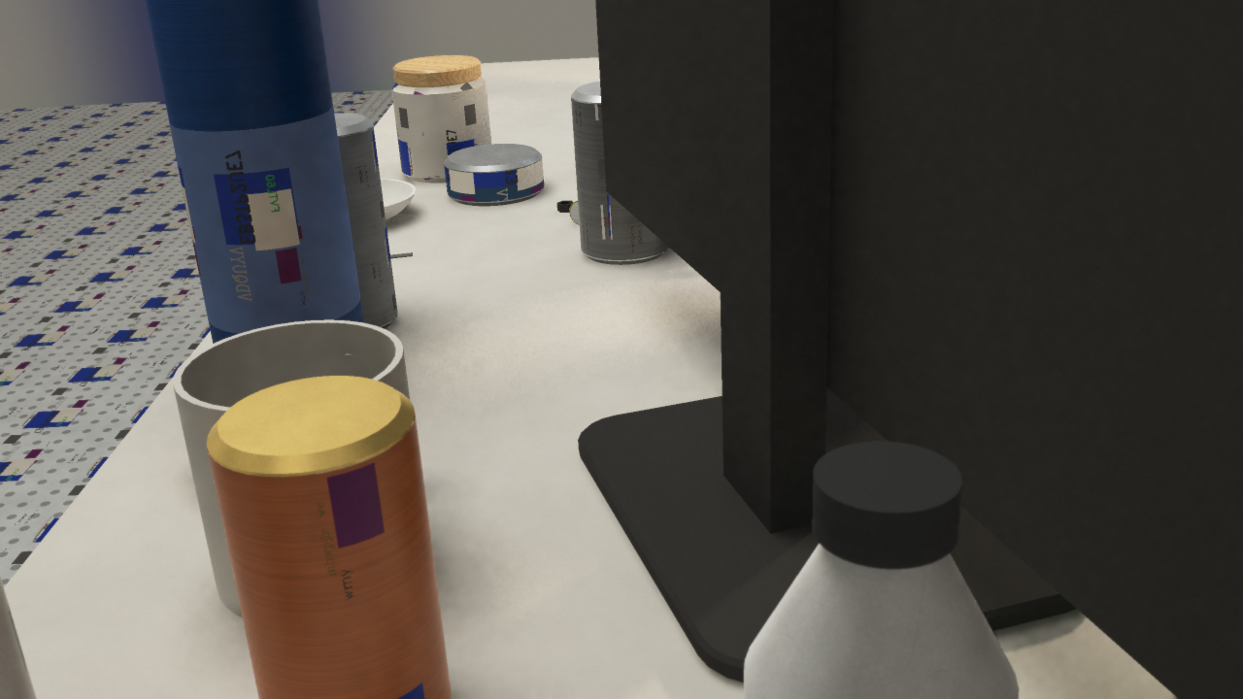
Would the jar seen at <438, 112> be more than 220 centimetres from the camera in this shot?
No.
Would the can seen at <494, 174> be more than 60 centimetres from the camera in this shot?
Yes.
Would the spot at pixel <924, 627> be more than 32 centimetres from the camera in this shot?
No.
